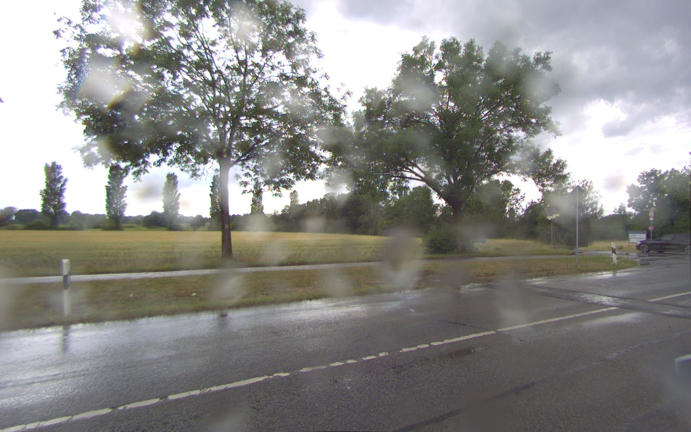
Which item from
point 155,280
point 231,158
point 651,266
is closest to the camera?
point 155,280

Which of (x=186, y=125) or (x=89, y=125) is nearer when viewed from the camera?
(x=186, y=125)

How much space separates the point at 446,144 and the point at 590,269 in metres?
9.25

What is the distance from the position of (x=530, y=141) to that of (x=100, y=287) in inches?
897

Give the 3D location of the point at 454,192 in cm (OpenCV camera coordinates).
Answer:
(623, -147, 2086)

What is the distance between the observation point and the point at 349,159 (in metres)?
20.0

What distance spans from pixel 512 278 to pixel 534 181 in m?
15.6

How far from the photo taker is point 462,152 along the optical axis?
62.5 feet

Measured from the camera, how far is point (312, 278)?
10401 millimetres

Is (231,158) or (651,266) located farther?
(231,158)

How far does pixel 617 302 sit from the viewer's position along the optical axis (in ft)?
22.6

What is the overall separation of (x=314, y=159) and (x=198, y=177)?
858cm

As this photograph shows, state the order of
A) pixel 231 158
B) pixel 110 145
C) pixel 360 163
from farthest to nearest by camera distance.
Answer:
pixel 360 163, pixel 231 158, pixel 110 145

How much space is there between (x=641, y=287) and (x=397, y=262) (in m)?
7.59

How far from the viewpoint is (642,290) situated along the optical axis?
8.27 meters

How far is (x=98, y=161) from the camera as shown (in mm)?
12772

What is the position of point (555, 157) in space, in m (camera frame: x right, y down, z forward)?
(12.22, -3.46, 20.87)

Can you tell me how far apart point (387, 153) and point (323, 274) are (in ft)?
34.3

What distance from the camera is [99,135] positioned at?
11552mm

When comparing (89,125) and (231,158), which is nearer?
(89,125)

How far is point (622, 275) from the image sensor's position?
1106 cm

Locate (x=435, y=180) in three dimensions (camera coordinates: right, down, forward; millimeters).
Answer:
(5212, -2174, 21225)

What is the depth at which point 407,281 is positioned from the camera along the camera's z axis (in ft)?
32.8
